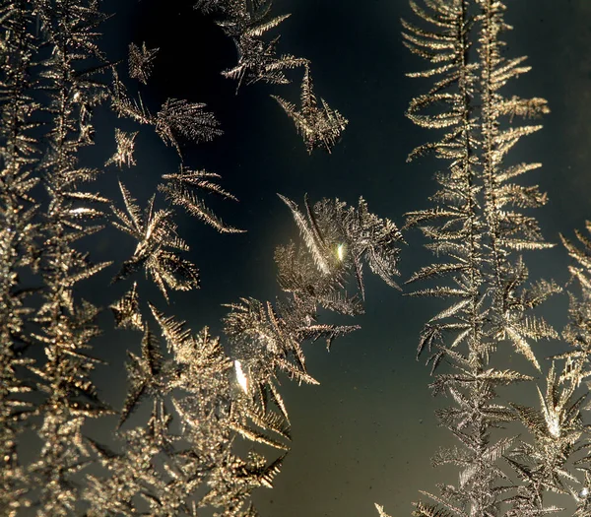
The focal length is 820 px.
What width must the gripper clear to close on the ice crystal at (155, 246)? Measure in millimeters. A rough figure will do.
10 millimeters or so.

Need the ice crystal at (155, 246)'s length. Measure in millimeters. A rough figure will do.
I'd put the ice crystal at (155, 246) at 16 millimeters.

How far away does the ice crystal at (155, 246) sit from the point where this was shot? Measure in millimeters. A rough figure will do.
104 millimeters.

